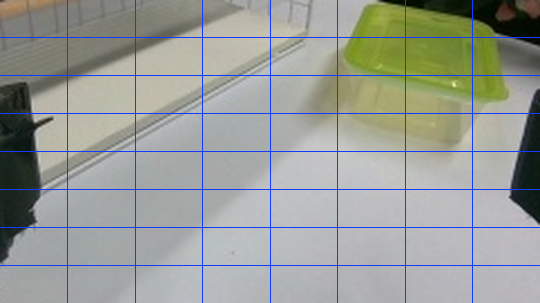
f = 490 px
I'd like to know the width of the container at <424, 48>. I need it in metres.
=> 0.110 metres
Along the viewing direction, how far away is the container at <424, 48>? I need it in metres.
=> 0.373 metres
